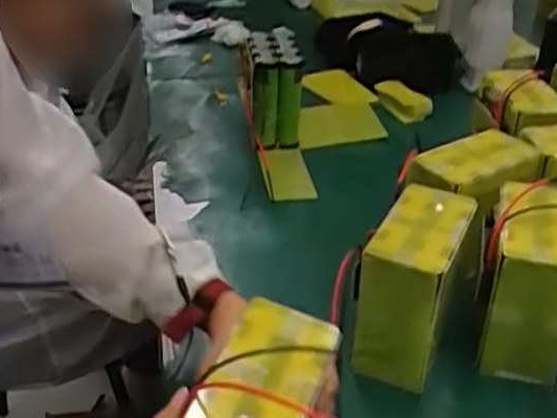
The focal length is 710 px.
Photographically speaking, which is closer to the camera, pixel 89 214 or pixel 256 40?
pixel 89 214

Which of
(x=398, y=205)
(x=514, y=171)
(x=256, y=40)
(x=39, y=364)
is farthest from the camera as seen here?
(x=256, y=40)

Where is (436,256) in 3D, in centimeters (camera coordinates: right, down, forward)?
(14.0, 4.2, 62.8)

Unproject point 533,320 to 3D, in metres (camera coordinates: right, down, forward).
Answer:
(0.230, 0.101, 0.639)

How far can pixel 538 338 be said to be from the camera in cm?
64.8

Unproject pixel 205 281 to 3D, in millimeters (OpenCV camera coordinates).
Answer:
(-66, 65, 632)

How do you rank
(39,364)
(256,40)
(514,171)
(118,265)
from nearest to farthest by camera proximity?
1. (118,265)
2. (514,171)
3. (39,364)
4. (256,40)

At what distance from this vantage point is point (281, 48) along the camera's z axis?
3.594 feet

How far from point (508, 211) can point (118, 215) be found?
0.37m

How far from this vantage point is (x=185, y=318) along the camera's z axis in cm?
62.4

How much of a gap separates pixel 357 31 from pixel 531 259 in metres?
0.83

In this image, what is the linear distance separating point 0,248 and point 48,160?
0.09 meters

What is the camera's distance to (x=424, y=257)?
0.62 meters

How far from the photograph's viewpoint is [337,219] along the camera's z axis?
1036 millimetres

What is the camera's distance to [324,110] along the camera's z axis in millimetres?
1183

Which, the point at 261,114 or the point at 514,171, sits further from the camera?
the point at 261,114

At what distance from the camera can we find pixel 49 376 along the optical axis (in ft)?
3.41

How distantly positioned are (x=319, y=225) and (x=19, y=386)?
497mm

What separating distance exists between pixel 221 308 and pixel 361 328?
0.449 ft

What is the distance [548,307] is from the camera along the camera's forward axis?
63.3cm

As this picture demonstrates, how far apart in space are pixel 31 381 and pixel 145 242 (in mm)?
546

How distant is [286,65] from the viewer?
1045 millimetres
